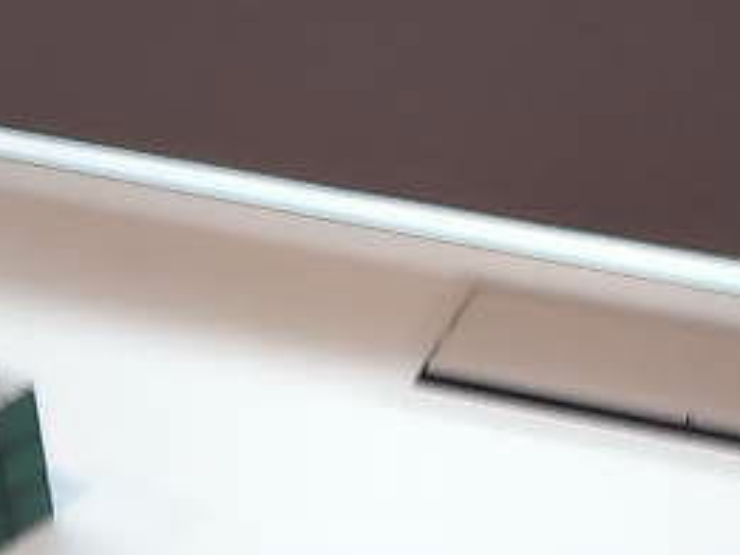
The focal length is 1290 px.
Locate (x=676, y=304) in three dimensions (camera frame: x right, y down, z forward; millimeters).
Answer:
(151, 13, 626)

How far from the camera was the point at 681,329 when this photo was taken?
0.605m

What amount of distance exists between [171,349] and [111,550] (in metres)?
0.133

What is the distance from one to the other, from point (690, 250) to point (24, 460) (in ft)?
1.070

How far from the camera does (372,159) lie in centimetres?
67.0

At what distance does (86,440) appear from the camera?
53.6 centimetres

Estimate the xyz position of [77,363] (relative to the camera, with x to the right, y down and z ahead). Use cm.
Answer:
(-12.3, 3.8, 58.4)

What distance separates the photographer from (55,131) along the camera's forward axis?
0.735 metres

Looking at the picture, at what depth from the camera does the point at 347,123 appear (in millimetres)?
665

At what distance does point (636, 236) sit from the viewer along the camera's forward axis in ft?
2.085

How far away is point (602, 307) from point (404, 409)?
0.130m

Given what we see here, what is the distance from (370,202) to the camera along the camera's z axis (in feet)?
2.369

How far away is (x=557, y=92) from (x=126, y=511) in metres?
0.275

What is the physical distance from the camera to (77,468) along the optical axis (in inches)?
20.44

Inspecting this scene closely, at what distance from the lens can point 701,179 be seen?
1.991ft

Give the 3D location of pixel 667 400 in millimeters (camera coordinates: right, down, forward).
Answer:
(130, 54, 554)
